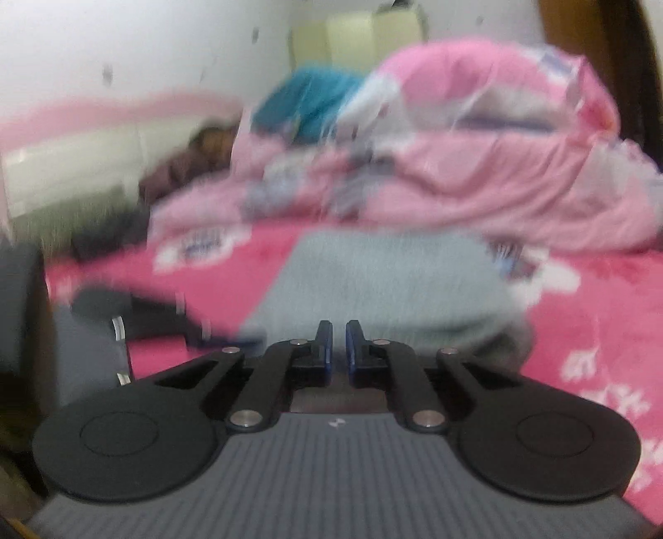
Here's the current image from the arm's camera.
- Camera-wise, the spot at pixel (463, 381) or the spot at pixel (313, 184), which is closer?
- The spot at pixel (463, 381)
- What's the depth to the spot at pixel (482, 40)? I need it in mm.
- 598 mm
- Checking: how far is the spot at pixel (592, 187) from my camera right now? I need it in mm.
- 408 mm
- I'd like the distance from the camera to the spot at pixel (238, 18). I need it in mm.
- 1612 mm
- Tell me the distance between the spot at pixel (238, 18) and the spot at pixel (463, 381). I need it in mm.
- 2381 mm
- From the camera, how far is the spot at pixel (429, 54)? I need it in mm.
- 645 mm
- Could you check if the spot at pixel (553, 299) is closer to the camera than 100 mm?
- No
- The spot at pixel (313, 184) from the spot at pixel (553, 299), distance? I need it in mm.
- 603 mm
